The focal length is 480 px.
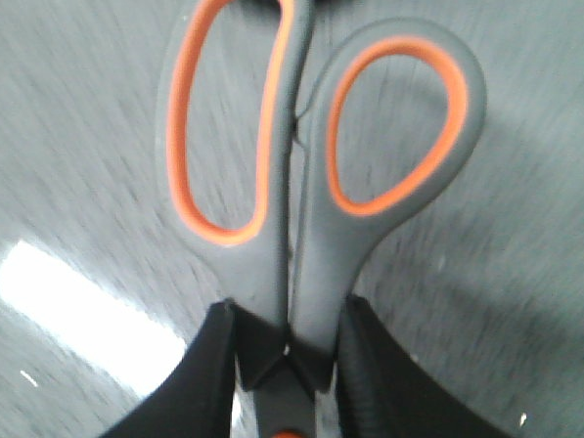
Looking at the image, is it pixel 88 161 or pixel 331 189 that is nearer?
pixel 331 189

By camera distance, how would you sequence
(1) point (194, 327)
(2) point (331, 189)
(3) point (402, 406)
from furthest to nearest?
(1) point (194, 327), (2) point (331, 189), (3) point (402, 406)

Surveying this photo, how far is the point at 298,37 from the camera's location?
9.4cm

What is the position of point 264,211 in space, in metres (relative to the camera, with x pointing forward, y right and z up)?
(0.100, -0.006, 0.002)

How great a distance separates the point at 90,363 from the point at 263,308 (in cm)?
12.6

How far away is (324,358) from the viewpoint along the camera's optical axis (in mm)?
107

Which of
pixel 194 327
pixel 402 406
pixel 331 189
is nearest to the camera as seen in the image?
pixel 402 406

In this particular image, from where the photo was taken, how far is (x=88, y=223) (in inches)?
7.98

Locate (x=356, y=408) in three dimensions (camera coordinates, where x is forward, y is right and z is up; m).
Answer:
(0.092, 0.012, -0.036)

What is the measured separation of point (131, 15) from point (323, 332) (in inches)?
6.87

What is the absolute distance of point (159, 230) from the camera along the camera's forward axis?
7.94 inches

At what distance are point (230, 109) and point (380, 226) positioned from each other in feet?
0.414

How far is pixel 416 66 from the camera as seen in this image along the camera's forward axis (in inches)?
8.16

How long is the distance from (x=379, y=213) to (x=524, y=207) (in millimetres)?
128

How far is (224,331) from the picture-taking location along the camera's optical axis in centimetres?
9.7

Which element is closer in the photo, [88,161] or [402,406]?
[402,406]

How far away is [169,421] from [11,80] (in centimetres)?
19.7

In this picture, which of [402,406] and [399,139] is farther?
[399,139]

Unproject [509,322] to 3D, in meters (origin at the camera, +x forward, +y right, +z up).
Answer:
(0.195, 0.087, -0.041)

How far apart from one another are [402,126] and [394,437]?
0.160m

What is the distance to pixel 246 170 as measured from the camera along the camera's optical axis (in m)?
0.205

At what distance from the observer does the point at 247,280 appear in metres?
0.103

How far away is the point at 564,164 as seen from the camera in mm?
203
